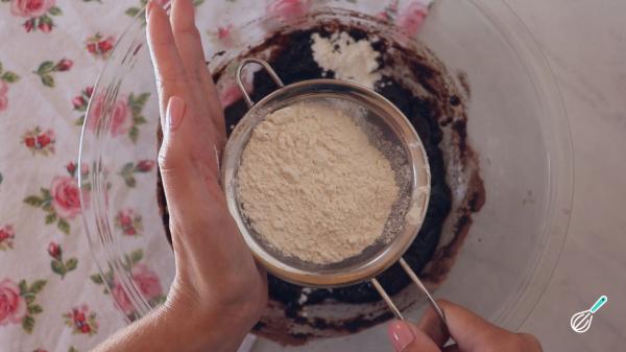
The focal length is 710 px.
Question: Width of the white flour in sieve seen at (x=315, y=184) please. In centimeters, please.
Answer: 9.5

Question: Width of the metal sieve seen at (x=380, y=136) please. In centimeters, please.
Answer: 12.3

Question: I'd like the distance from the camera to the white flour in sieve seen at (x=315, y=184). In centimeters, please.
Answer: 41.3

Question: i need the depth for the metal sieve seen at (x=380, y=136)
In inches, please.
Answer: 17.7

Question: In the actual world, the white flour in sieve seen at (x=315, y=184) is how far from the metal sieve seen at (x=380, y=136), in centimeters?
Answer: 6.2

